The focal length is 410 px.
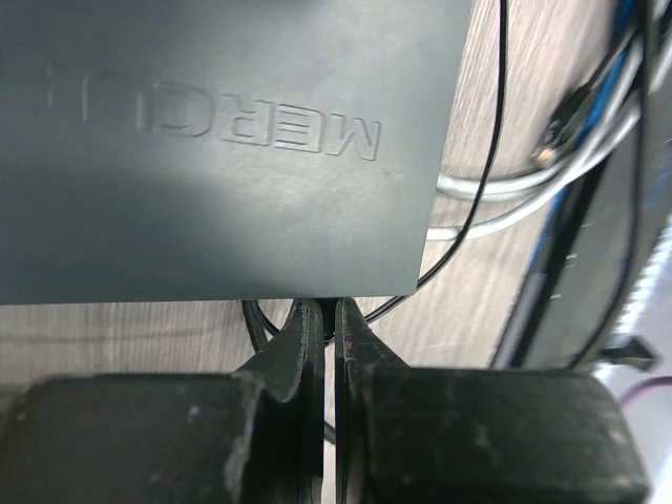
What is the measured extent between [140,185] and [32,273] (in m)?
0.032

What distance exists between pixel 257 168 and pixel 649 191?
29.9 cm

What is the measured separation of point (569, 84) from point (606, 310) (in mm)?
187

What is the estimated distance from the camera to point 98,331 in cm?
14.6

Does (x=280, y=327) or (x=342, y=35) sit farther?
(x=280, y=327)

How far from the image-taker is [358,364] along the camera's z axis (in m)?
0.085

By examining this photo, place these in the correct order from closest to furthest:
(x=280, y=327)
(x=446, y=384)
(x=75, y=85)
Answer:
(x=446, y=384)
(x=75, y=85)
(x=280, y=327)

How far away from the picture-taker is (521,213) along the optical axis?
0.699 feet

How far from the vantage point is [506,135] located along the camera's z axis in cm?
20.6

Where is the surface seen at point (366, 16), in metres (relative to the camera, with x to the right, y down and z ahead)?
(0.008, -0.062, 0.106)

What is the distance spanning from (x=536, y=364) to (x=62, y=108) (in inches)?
12.46

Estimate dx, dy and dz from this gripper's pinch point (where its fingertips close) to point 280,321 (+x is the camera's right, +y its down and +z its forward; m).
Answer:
(-0.021, 0.011, 0.032)

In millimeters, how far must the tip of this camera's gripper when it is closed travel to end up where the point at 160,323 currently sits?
64

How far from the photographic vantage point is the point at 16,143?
0.087 m

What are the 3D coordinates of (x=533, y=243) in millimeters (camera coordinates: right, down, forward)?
(119, -7, 248)

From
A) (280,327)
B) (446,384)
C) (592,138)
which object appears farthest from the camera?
(592,138)

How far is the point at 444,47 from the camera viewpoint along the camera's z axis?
11.7cm

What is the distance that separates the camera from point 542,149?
0.217m

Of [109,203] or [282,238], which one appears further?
[282,238]

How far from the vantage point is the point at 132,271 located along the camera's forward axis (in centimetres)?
10.5

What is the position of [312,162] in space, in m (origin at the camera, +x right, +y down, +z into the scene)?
(-0.007, -0.025, 0.114)

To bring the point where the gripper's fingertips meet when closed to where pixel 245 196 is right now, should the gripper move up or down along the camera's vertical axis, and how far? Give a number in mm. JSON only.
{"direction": "up", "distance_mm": 34}

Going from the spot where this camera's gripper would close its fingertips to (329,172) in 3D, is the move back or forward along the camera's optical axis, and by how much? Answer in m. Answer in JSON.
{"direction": "back", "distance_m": 0.033}

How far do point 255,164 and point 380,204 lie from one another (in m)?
0.039

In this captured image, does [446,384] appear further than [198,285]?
No

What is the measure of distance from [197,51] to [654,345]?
18.57 inches

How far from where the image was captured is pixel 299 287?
12.5cm
